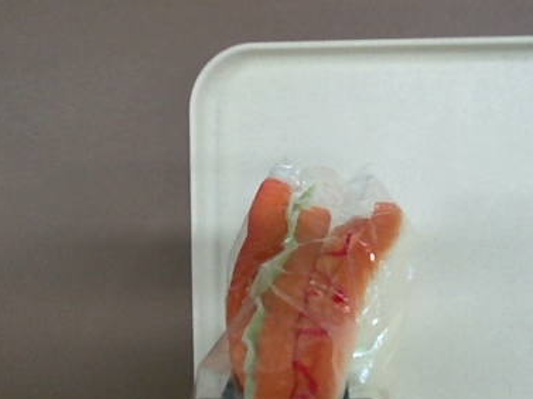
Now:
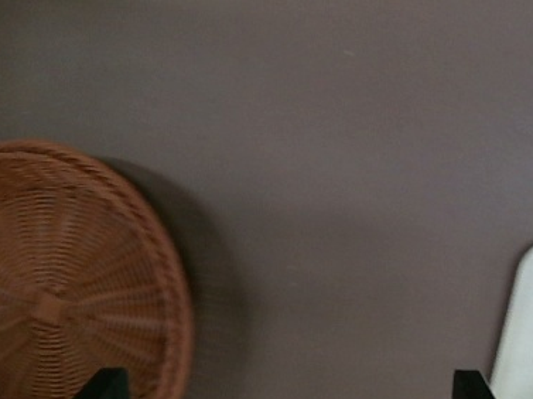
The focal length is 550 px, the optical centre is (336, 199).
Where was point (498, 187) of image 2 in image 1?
[146, 7]
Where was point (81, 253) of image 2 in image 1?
out of view
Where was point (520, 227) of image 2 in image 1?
[188, 55]
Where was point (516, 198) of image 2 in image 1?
[174, 17]
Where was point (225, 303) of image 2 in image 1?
out of view
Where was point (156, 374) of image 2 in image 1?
out of view
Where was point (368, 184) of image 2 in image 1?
out of view
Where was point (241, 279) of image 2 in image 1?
out of view
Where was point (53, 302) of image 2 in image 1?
out of view
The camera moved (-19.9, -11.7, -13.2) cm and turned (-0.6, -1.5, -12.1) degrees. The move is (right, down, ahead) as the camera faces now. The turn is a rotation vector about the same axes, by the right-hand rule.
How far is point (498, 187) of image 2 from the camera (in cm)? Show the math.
Same point in image 1: (146, 7)
Lens distortion: small
Without the rotation = (146, 7) rotated by (0.6, 1.5, 12.1) degrees = (206, -32)
Parallax in x = 206 - 498 = -292 px
Pixels from centre = 206 - 336 = -130 px
Depth = (focal length * move right - pixels from centre * move ahead) / parallax = (550 * (-19.9) - (-130) * (-13.2)) / (-292) = (-10945 - 1716) / (-292) = -12661 / (-292) = 43.4 cm
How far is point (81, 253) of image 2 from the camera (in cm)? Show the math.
Same point in image 1: out of view, so can't triangulate
Estimated depth ~ 47.4 cm
